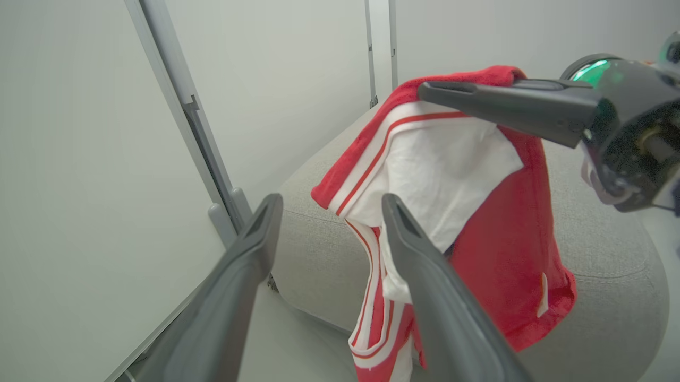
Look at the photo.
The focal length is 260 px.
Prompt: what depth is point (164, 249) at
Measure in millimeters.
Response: Looking through the camera, point (164, 249) is about 570 millimeters away.

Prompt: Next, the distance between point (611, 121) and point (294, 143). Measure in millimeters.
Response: A straight line from point (611, 121) to point (294, 143) would be 897 millimeters long.

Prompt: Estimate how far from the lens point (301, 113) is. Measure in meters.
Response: The distance from the camera to point (301, 113) is 0.961 meters.

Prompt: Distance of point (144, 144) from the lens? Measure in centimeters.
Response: Looking through the camera, point (144, 144) is about 50.8 centimeters away.

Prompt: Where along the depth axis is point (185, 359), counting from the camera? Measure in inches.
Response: The range from the camera to point (185, 359) is 2.0 inches.

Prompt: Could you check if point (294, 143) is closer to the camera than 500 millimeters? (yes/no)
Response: No

